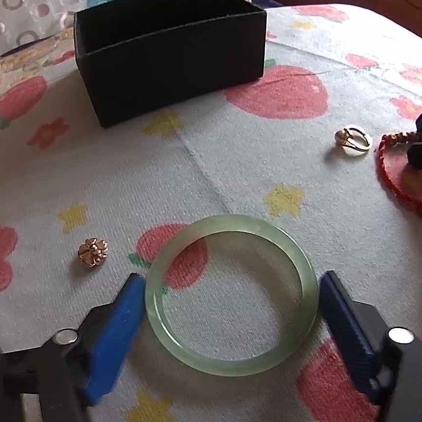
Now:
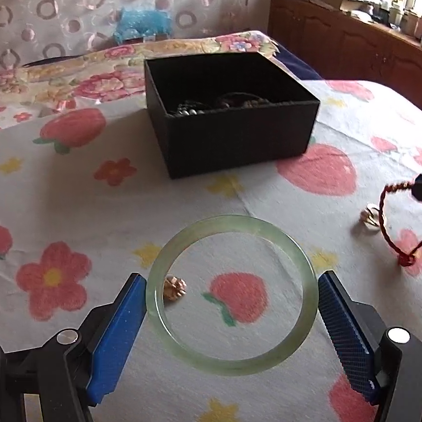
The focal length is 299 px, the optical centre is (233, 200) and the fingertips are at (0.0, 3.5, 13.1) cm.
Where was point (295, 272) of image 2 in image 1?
[245, 218]
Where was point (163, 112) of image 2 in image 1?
[80, 54]
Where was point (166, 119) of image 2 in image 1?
[80, 60]
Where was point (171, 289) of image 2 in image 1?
[89, 253]
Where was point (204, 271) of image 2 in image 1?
[132, 227]
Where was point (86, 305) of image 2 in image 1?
[12, 284]
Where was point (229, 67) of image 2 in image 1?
[166, 0]
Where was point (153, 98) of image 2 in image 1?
[79, 46]
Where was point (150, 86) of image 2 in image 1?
[77, 35]
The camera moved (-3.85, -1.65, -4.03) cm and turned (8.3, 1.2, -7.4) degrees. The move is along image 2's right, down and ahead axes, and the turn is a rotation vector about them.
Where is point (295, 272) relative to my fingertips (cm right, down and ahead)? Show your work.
Match in image 1: (245, 218)
Lens distortion: small
Without the rotation = (245, 218) rotated by (-8.3, -1.2, 7.4) degrees = (234, 263)
Parallax in x = 234 - 295 = -61 px
Pixels from centre = 234 - 233 = 1 px
Depth = (focal length * move right - pixels from centre * move ahead) / parallax = (299 * (-3.85) - 1 * (-4.03)) / (-61) = (-1151.15 - (-4.03)) / (-61) = -1147.12 / (-61) = 18.8 cm
Right of the camera ~ 4.1 cm
Down from the camera ~ 4.7 cm
Offset = (right, down, depth) - fingertips = (4.1, 4.7, 18.8) - (0.0, 3.5, 13.1) = (4.1, 1.2, 5.7) cm
If I closed now, would that point be between the fingertips? no
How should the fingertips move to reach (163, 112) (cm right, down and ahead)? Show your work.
Match in image 1: (80, 54)
Lens distortion: too large to triangulate
Estimated depth ~ 19.7 cm
Right of the camera ~ -4.8 cm
Down from the camera ~ -6.2 cm
Offset = (right, down, depth) - fingertips = (-4.8, -6.2, 19.7) - (0.0, 3.5, 13.1) = (-4.8, -9.7, 6.6) cm
If I closed now, would that point be between the fingertips? no
